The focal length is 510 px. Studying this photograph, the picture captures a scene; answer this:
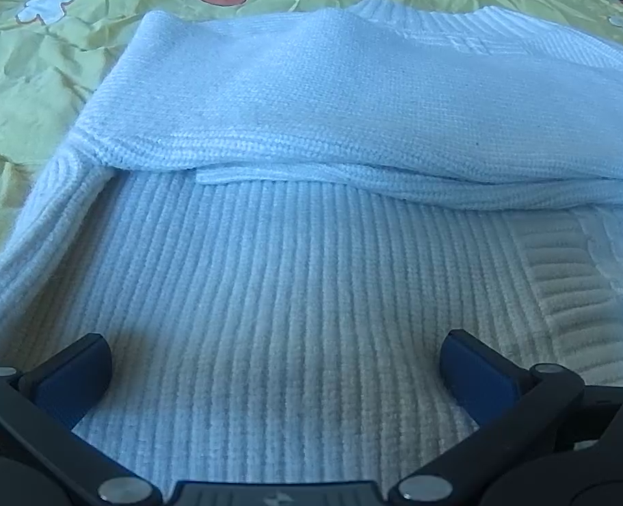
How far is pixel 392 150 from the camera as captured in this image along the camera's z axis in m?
0.19

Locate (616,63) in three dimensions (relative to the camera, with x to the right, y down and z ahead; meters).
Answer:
(0.236, -0.139, 0.322)

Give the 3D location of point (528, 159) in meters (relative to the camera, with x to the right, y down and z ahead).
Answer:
(0.092, -0.038, 0.200)

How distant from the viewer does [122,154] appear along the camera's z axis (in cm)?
18.7

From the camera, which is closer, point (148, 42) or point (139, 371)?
point (139, 371)

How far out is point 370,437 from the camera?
0.13 m

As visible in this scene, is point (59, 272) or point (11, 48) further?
point (11, 48)

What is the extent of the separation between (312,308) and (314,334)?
10mm

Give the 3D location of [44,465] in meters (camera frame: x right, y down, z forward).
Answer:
(-0.039, 0.033, 0.064)

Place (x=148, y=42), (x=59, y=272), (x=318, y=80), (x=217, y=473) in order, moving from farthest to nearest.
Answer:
(x=148, y=42) → (x=318, y=80) → (x=59, y=272) → (x=217, y=473)

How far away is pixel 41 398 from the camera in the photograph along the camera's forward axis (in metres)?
0.09

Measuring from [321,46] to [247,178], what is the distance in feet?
0.32

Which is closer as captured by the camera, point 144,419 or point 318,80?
point 144,419

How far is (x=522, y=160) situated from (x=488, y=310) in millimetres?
76

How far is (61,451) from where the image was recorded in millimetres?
67

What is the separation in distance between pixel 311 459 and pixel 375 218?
3.89 inches

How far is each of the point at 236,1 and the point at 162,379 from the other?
347 mm

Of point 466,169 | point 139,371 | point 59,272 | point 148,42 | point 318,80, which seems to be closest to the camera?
point 139,371

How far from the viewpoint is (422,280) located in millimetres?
169

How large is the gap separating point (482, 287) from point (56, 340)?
13.9 centimetres

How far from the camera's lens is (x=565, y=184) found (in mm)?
199

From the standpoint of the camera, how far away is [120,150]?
18.7 centimetres

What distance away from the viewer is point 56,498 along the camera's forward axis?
0.06 meters
